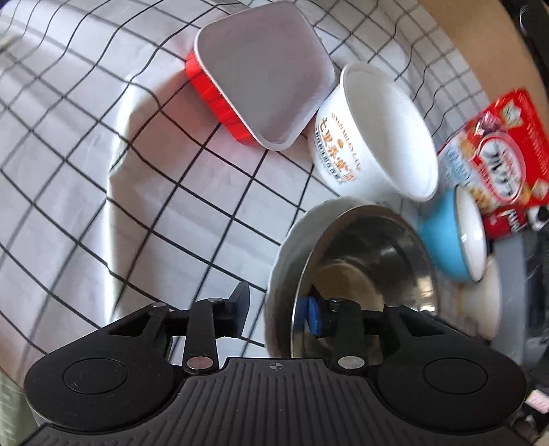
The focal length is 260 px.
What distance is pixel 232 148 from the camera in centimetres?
20.3

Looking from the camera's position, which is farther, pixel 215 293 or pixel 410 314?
pixel 215 293

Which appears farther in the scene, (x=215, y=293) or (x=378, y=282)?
(x=378, y=282)

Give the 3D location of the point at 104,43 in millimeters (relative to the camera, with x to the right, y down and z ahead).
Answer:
(-144, -158, 139)

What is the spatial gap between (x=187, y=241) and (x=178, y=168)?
0.054 metres

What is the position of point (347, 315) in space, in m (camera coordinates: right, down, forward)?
(0.028, 0.033, 0.089)

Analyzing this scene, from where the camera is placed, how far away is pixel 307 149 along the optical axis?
0.804 ft

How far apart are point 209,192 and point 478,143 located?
415 mm

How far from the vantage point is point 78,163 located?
5.43 inches

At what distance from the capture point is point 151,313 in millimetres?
82

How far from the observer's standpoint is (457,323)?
0.343 metres

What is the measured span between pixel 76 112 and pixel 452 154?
1.646 feet

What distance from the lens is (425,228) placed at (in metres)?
0.308

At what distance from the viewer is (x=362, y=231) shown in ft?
0.614

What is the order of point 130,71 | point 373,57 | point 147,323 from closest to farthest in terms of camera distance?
point 147,323 → point 130,71 → point 373,57

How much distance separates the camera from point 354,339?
0.072m

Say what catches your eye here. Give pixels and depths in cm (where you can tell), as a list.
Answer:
- blue bowl [453, 237]: 25.1 cm
- cereal box [504, 148]
- white paper bowl [374, 134]: 26.1 cm
- red square dish [254, 79]: 17.4 cm
- white checked cloth [103, 154]: 14.7 cm
- white plate [292, 247]

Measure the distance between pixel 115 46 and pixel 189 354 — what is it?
0.231 meters
